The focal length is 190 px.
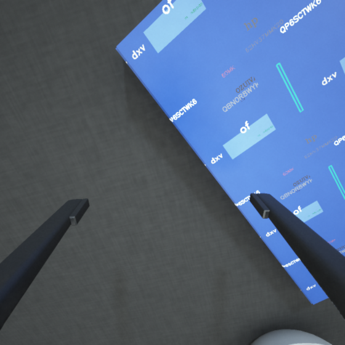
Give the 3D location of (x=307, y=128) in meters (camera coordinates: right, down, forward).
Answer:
(0.076, -0.025, 0.108)

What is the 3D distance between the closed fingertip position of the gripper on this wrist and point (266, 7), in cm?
9.9

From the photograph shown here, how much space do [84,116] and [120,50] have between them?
4.7 centimetres

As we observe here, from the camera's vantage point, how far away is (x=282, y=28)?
9.0cm

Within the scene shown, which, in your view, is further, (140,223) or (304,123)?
(140,223)

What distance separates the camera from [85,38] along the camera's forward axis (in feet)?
0.344

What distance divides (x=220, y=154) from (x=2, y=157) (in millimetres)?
144

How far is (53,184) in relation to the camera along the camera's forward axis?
0.137 metres

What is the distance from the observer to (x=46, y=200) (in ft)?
0.464

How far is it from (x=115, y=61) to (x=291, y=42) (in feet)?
0.301

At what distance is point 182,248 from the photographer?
0.159m

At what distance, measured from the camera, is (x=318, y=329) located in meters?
0.201

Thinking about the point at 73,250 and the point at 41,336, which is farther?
the point at 41,336

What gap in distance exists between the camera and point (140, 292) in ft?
0.584

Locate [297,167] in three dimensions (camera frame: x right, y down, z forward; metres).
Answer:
(0.076, -0.003, 0.116)

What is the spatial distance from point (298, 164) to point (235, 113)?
0.051 meters

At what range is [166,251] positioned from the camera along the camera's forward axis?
0.526ft

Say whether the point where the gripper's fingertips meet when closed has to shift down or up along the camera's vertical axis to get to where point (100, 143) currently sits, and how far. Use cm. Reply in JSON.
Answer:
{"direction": "up", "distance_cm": 3.2}

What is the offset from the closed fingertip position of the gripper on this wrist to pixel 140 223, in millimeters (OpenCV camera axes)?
(-24, 27, 57)

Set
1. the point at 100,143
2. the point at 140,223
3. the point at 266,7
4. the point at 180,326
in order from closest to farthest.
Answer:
the point at 266,7, the point at 100,143, the point at 140,223, the point at 180,326

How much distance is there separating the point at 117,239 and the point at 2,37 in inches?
5.74

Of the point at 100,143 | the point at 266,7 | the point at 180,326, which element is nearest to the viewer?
the point at 266,7

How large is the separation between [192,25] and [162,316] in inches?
9.30

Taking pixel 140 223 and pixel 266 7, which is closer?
pixel 266 7

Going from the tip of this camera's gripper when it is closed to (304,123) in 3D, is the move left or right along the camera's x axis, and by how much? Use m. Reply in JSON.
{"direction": "right", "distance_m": 0.075}

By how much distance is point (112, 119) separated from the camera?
0.121 meters

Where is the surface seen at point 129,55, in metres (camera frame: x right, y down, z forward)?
(-0.021, -0.057, 0.094)
